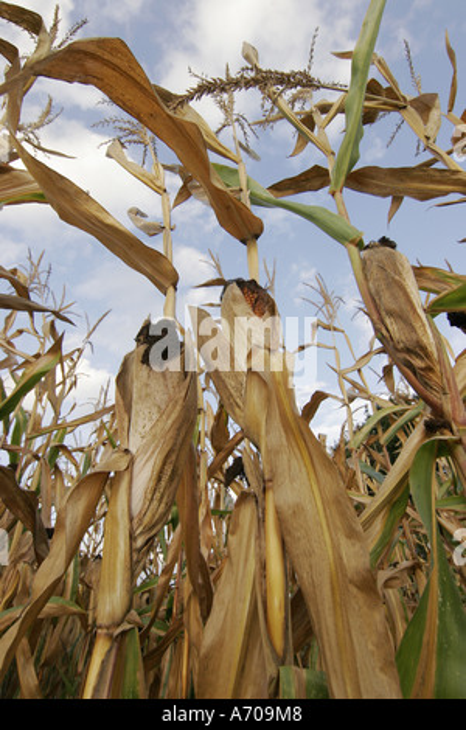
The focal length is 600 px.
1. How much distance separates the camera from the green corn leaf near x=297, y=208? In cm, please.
The depth is 69.5 cm.
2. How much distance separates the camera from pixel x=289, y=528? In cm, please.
The depth is 48.1 cm.
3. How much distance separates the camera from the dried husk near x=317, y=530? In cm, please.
The depth is 47.8 cm.
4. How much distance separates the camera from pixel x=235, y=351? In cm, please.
The depth is 60.2 cm.
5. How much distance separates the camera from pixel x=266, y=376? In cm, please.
The depth is 56.5 cm.
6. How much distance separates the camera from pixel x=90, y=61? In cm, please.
The depth is 56.3 cm.
